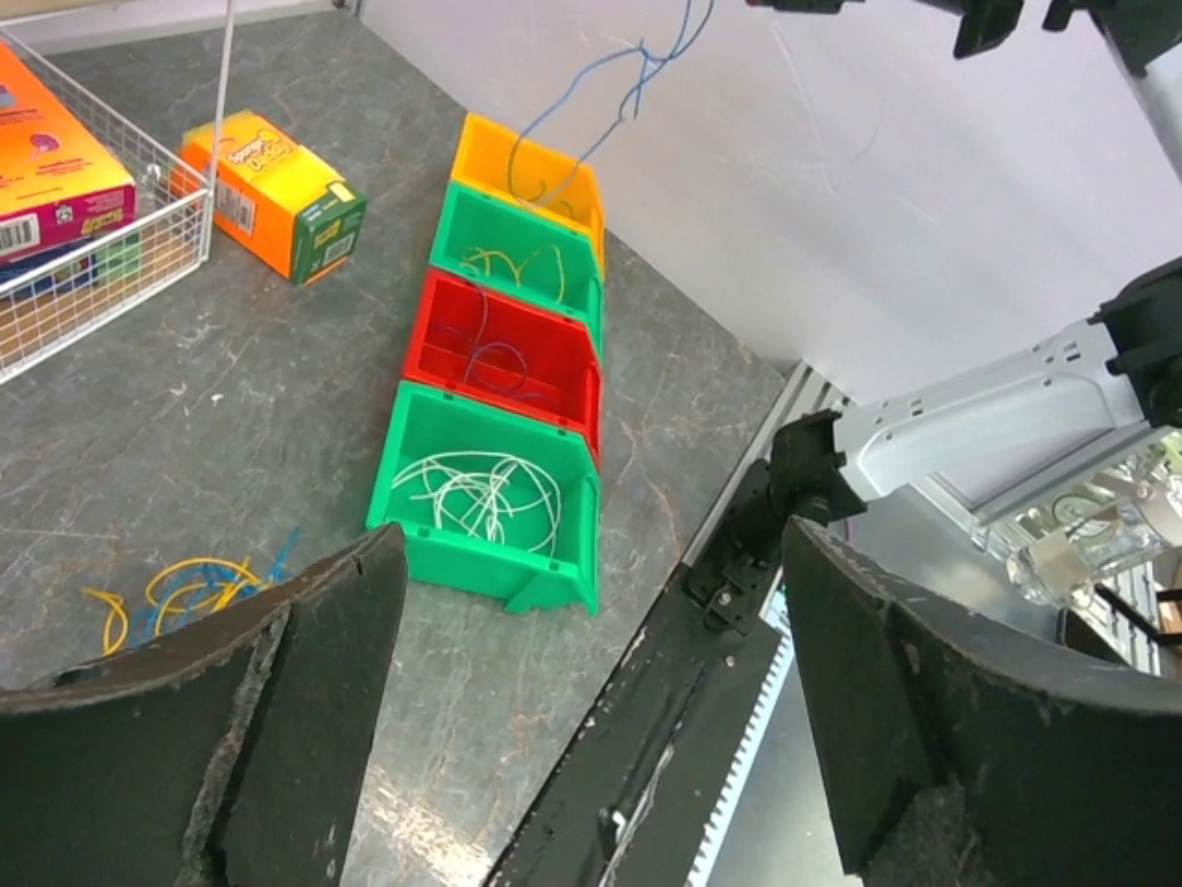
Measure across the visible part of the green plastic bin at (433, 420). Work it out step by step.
True size ≈ 13.0 cm
Edges: (469, 590), (524, 417)
Size in the image = √((524 − 469)² + (590 − 417)²) = 182 px
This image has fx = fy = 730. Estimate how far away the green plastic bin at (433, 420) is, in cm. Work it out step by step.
Depth = focal length × true size ÷ size in the image = 730 × 13.0 ÷ 182 = 52.1 cm
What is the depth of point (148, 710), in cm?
6.4
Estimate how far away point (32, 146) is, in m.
0.422
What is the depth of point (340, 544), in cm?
50.2
